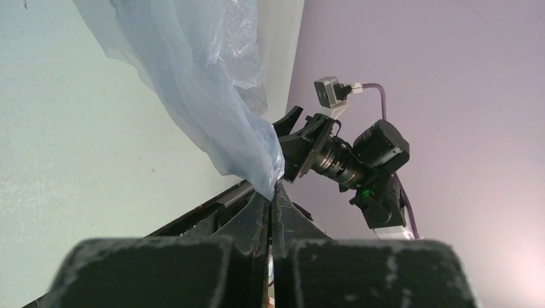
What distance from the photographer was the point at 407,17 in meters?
0.70

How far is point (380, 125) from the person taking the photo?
0.40m

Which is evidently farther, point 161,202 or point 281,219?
point 161,202

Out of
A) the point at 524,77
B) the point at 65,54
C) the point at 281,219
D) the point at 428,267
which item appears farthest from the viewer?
the point at 524,77

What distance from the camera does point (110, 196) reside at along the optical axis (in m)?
0.28

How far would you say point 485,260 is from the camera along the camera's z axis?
73.4 cm

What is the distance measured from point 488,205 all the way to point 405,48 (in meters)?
0.46

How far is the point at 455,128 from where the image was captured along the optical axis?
0.71 meters

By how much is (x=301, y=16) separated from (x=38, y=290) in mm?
736

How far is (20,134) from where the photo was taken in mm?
195

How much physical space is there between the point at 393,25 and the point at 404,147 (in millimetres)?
475

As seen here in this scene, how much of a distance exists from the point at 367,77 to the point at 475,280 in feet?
2.08

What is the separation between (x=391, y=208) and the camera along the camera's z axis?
420 mm

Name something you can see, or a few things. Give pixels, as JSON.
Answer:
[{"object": "film", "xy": [200, 84]}]

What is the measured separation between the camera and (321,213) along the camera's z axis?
0.88 meters

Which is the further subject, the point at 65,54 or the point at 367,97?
the point at 367,97

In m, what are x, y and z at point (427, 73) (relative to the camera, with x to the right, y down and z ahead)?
(0.397, -0.211, 0.707)

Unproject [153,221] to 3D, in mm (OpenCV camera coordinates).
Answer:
(-156, 86, 355)
